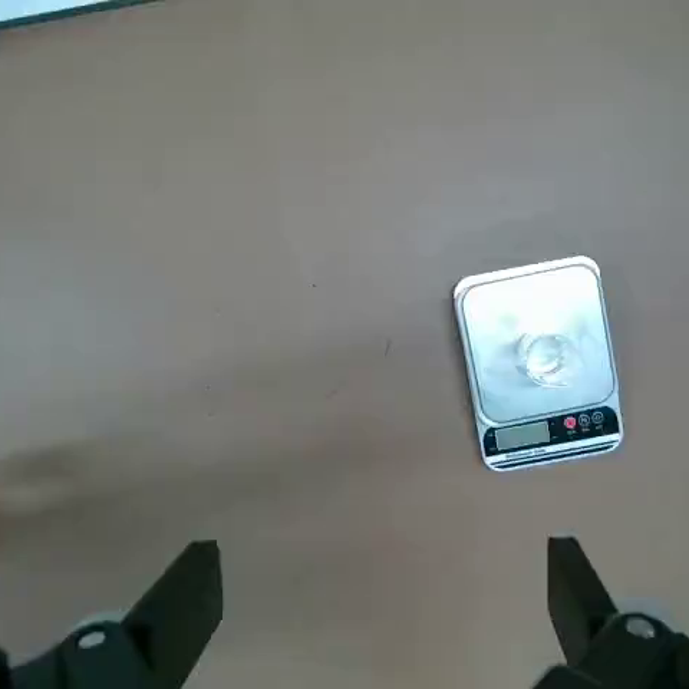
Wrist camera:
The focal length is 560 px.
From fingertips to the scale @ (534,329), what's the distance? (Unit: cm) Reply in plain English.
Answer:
Looks like 42 centimeters.
